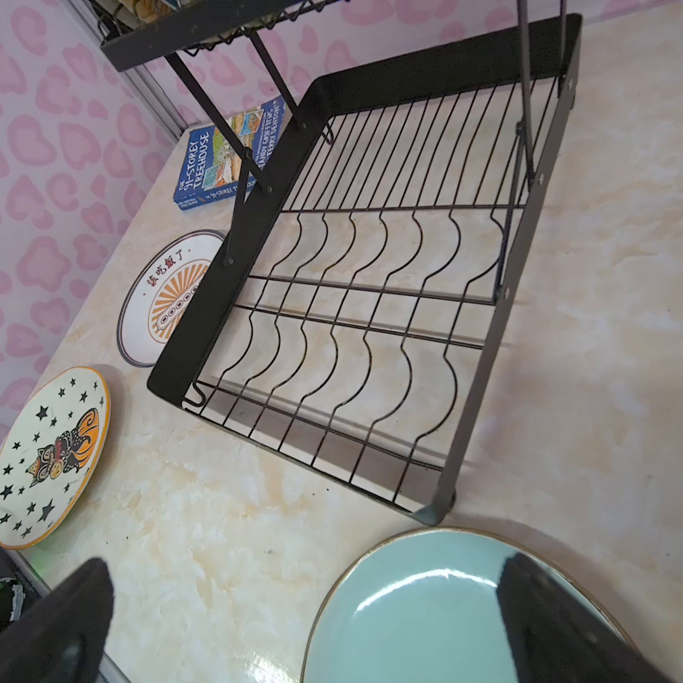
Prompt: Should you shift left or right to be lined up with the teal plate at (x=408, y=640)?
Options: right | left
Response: right

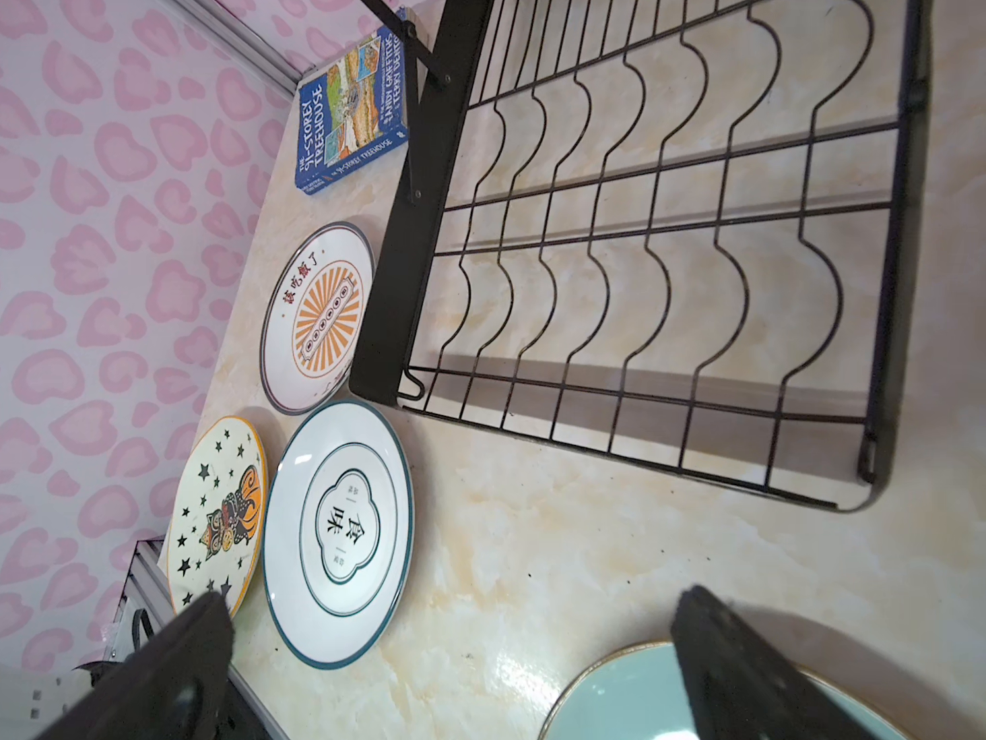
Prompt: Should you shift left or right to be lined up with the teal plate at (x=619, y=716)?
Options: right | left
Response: right

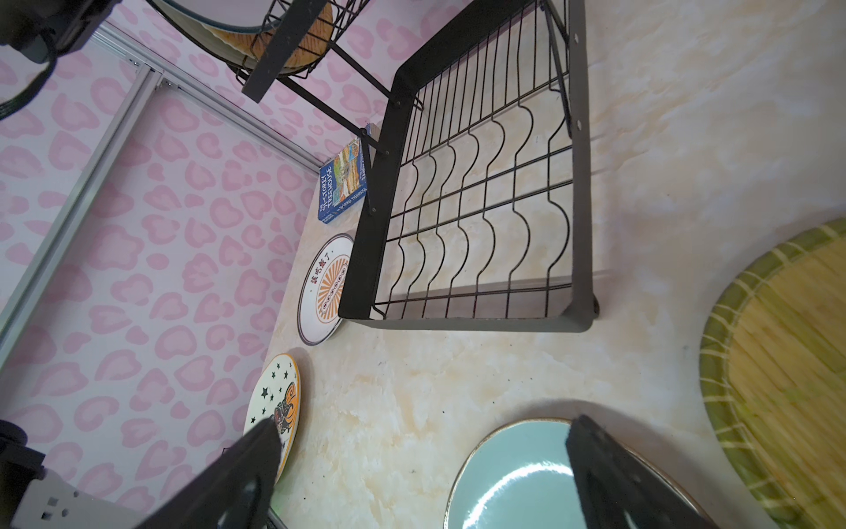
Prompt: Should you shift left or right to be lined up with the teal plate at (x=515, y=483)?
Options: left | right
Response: right

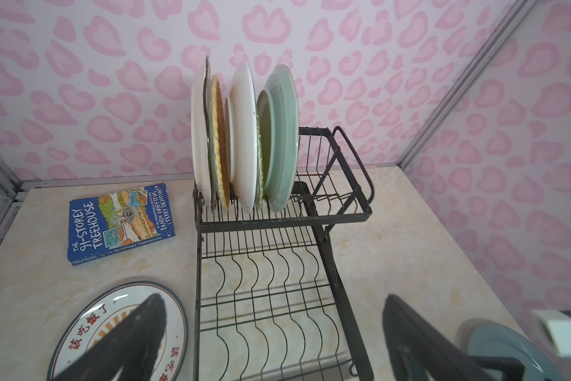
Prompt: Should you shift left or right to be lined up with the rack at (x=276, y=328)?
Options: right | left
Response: right

